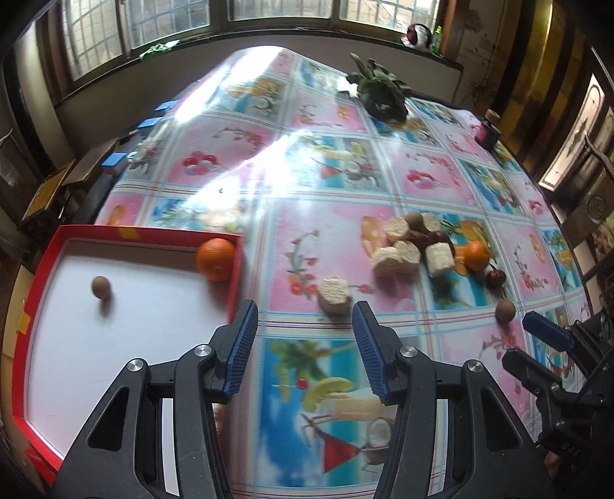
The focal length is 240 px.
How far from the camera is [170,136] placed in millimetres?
270

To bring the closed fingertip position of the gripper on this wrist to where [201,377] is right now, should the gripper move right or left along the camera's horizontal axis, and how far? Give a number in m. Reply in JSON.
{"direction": "left", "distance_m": 0.034}

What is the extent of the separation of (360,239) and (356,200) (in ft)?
0.178

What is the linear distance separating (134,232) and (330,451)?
253 mm

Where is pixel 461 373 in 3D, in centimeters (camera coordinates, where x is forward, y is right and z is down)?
(6.1, 5.5, 4.3)

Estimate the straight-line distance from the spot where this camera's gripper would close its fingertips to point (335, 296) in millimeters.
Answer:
51

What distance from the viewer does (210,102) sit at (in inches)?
11.93

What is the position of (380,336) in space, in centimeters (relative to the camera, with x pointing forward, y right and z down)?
(8.5, 3.0, 3.3)

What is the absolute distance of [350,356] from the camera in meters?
0.167

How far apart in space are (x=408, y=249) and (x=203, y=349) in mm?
189

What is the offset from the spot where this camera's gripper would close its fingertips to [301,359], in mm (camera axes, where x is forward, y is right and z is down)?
(34, -2, 47)

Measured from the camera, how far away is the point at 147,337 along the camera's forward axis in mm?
154

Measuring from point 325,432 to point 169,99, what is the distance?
155.0 centimetres

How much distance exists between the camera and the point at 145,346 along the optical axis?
0.148m

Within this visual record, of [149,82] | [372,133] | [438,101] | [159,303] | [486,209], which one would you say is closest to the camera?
[159,303]

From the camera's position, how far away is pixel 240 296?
0.191 metres

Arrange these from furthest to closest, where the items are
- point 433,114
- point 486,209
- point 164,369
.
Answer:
point 433,114 > point 486,209 > point 164,369

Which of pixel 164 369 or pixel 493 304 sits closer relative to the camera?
pixel 164 369

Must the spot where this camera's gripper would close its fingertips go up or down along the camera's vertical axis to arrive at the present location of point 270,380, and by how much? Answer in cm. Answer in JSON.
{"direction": "down", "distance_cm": 6.1}

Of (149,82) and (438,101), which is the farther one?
(149,82)

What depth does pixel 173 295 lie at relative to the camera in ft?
0.586

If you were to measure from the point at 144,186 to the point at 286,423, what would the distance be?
0.297 meters

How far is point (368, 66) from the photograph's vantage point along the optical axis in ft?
1.248

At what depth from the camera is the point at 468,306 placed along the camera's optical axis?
19.1cm

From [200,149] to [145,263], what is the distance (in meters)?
0.172

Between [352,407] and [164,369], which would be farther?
[352,407]

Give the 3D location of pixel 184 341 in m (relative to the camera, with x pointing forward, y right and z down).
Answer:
(0.159, -0.094, 0.071)
